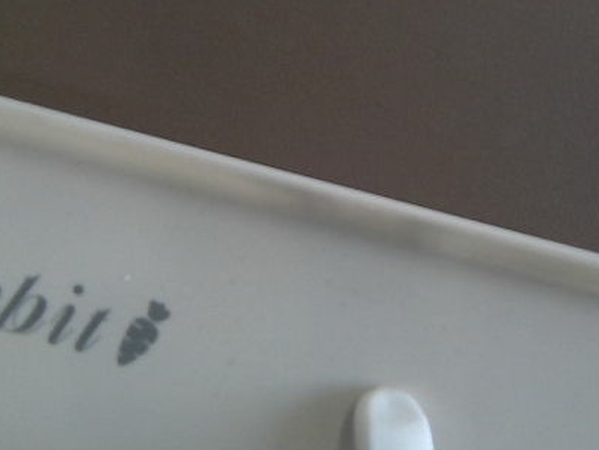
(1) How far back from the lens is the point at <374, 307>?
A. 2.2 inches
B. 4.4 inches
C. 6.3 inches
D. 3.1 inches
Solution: C.
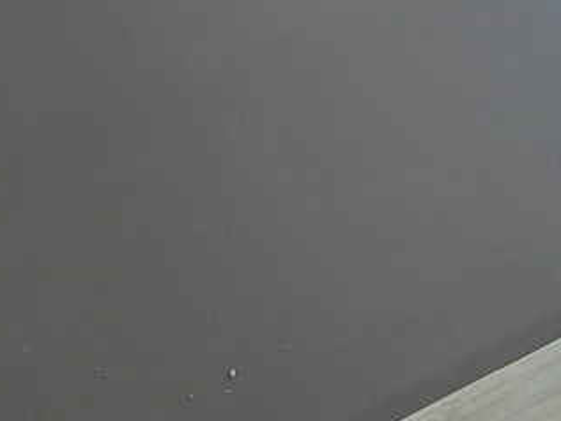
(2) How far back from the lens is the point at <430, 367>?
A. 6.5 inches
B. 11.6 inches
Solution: B.
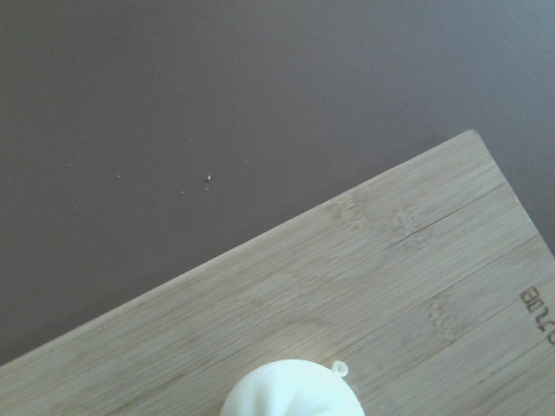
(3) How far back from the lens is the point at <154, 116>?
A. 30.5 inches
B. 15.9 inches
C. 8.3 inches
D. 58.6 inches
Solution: C.
